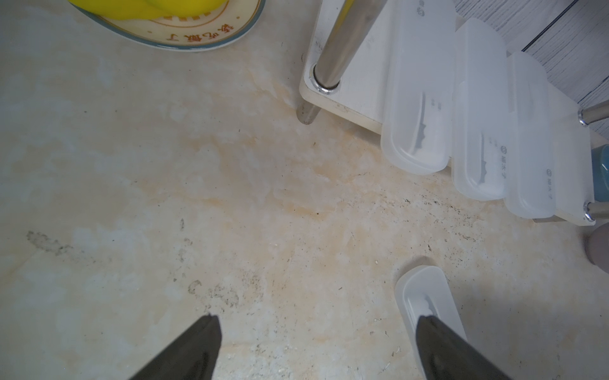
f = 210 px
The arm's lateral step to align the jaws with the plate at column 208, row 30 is 107 millimetres to the left.
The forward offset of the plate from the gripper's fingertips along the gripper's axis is 210 millimetres.
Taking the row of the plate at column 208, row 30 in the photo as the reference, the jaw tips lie below it.
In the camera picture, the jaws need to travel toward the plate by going up.
